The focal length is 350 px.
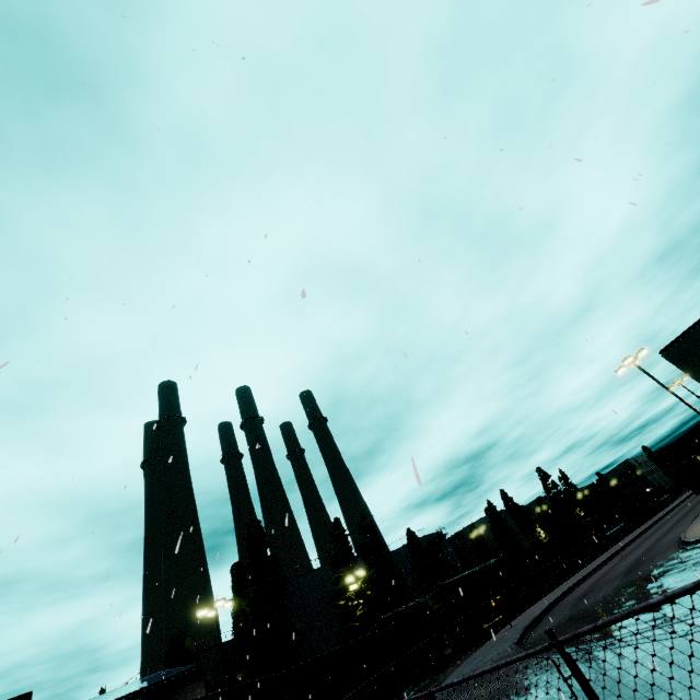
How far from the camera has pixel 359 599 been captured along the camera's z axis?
36.8 meters

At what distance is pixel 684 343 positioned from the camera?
19641 millimetres

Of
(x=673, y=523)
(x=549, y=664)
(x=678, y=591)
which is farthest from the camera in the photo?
(x=673, y=523)

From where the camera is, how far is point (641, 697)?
256 inches

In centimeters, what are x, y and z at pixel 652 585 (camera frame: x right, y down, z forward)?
(1392, 1085, 1611)

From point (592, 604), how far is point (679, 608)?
1196 cm

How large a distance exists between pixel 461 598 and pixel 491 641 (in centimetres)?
522

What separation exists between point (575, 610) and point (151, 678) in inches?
1268

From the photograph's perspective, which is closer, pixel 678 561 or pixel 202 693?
pixel 678 561

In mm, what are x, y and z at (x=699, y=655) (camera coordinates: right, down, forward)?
(6728, 5885, 6738)

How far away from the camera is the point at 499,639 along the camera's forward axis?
26.1 m

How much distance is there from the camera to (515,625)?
93.2ft

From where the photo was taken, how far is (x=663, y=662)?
7332mm

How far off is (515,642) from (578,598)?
8.31m

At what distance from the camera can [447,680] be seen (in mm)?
21344

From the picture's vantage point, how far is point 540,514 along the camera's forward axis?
7456 cm

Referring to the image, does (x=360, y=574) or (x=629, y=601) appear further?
(x=360, y=574)

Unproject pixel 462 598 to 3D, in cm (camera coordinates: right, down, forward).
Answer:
(1036, 2299, 3234)

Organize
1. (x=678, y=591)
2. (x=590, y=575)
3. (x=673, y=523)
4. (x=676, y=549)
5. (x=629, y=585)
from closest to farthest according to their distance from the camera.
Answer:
(x=678, y=591) < (x=629, y=585) < (x=676, y=549) < (x=590, y=575) < (x=673, y=523)

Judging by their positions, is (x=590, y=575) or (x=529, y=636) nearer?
(x=529, y=636)

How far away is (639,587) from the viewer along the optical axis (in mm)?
17281

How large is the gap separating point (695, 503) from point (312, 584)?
167ft

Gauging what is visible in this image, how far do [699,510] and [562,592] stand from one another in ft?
57.5
